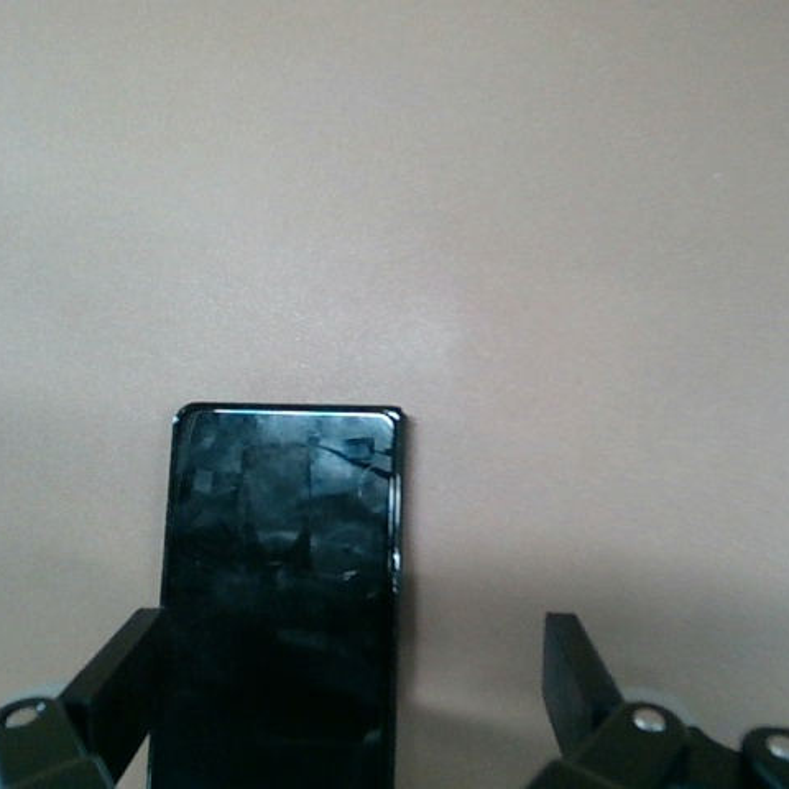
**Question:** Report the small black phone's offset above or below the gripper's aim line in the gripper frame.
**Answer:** 0.5 inches up

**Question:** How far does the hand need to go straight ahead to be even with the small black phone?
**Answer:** 1.0 inches

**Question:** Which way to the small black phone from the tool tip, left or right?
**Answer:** Left

